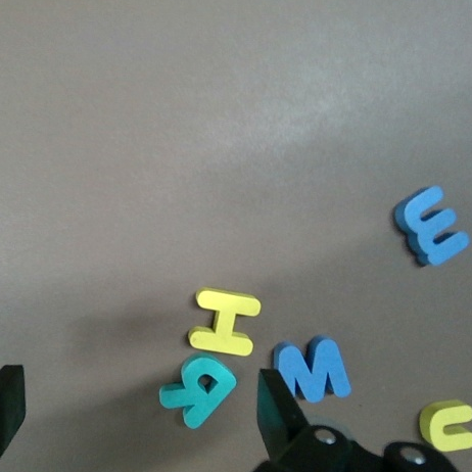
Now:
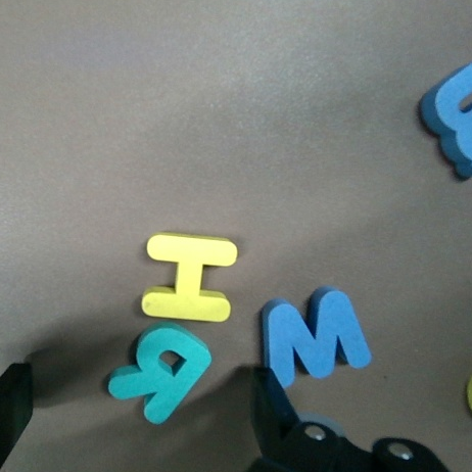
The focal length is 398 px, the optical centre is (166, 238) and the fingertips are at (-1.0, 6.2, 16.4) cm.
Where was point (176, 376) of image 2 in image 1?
[209, 394]
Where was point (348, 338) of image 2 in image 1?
[335, 375]
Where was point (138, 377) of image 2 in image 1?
[182, 392]
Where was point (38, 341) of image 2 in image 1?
[108, 360]
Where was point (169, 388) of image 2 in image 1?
[203, 402]
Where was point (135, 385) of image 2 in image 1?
[179, 398]
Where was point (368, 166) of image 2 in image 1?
[356, 251]
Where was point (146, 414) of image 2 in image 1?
[185, 420]
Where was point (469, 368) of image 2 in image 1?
[421, 403]
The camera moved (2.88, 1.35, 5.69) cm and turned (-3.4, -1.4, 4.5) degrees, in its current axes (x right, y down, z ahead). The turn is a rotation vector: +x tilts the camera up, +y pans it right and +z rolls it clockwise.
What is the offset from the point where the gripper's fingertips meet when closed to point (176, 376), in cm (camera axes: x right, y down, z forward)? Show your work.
In image 1: (209, 394)
Lens distortion: small
Corrected for the turn = (209, 394) rotated by (3.4, 1.4, -4.5) degrees = (229, 364)
Disparity in x = 229 - 176 = 53 px
Pixels from centre = 229 - 166 = 63 px
Depth = (focal length * move right - pixels from centre * move ahead) / disparity = (398 * 2.88 - 63 * 5.69) / 53 = (1146.24 - 358.47) / 53 = 787.77 / 53 = 14.9 cm
Right of the camera = (x - centre x) * depth / focal length = (176 - 166) * 14.9 / 398 = 0.4 cm
Down from the camera = (y - centre y) * depth / focal length = (376 - 238) * 14.9 / 398 = 5.2 cm
Offset = (right, down, depth) - fingertips = (0.4, 5.2, 14.9) - (-1.0, 6.2, 16.4) = (1.4, -1.0, -1.5) cm
Between the fingers? maybe
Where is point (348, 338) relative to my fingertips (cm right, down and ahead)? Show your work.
In image 1: (335, 375)
Lens distortion: small
Corrected for the turn = (335, 375) rotated by (3.4, 1.4, -4.5) degrees = (353, 337)
Disparity in x = 353 - 348 = 5 px, too small to triangulate
Depth by eye ≈ 14.5 cm
Right of the camera = (x - centre x) * depth / focal length = (348 - 166) * 14.5 / 398 = 6.6 cm
Down from the camera = (y - centre y) * depth / focal length = (338 - 238) * 14.5 / 398 = 3.6 cm
Offset = (right, down, depth) - fingertips = (6.6, 3.6, 14.5) - (-1.0, 6.2, 16.4) = (7.6, -2.6, -1.9) cm
Between the fingers? no
